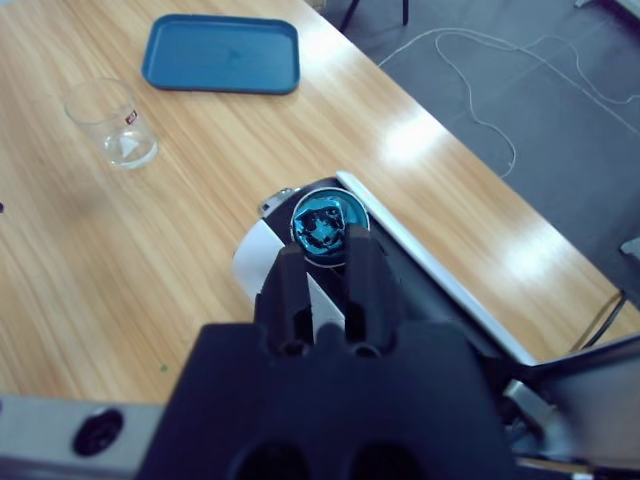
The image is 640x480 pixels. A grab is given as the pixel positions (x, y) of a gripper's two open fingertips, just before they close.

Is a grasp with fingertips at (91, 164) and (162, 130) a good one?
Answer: No

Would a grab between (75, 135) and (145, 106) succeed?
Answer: Yes

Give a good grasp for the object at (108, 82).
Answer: [[69, 126], [142, 95]]

